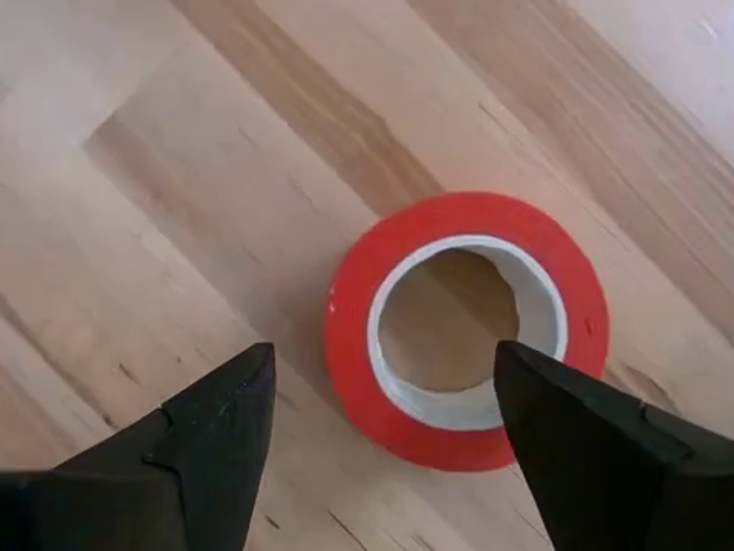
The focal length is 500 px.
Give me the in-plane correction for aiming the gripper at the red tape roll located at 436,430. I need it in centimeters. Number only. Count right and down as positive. 0.9, 1.3
